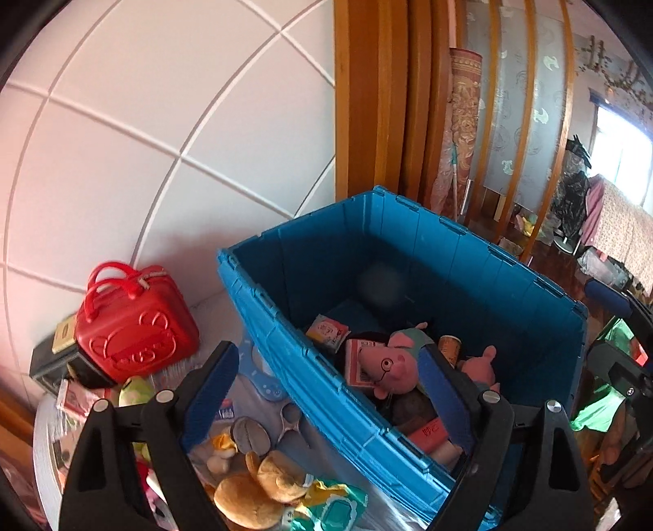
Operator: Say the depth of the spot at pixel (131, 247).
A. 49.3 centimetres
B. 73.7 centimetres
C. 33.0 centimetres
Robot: A.
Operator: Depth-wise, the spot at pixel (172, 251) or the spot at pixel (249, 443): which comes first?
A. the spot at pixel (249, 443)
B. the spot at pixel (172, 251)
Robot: A.
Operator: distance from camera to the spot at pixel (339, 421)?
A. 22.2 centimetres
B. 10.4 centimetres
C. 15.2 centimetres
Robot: A.
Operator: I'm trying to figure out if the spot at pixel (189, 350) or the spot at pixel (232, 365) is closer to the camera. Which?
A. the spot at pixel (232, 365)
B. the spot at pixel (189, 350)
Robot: A.
